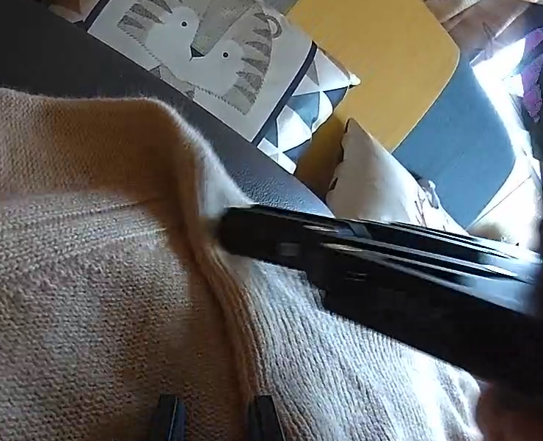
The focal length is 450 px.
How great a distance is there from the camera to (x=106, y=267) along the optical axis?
5.14 inches

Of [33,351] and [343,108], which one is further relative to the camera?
[343,108]

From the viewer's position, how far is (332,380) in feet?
0.511

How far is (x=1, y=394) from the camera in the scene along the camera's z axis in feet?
0.264

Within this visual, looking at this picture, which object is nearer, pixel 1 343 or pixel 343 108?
pixel 1 343

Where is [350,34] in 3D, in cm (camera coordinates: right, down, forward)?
(16.2, -36.8, 83.0)

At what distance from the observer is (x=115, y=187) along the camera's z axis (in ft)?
0.531

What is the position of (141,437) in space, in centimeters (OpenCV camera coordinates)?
(-3.1, 5.3, 9.9)

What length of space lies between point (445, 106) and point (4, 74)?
970 millimetres

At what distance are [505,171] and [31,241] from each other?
1.246m

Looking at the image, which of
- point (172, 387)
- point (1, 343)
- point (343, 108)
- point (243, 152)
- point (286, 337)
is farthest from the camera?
point (343, 108)

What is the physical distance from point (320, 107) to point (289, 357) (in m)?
0.688

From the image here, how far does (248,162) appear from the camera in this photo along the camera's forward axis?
31.9cm

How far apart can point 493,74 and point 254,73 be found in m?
0.764

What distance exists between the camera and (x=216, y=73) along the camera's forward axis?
67.4 cm

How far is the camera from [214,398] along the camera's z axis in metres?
0.122

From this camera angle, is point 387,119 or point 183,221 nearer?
point 183,221

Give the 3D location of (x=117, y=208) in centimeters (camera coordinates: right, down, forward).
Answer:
(-5.4, -0.5, 15.4)

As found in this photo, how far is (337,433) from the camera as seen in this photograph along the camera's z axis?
0.448ft

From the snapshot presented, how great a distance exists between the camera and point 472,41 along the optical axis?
3.285ft

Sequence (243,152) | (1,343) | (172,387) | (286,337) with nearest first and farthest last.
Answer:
(1,343) < (172,387) < (286,337) < (243,152)

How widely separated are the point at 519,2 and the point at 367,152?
61.9 cm

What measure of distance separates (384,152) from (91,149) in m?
0.778
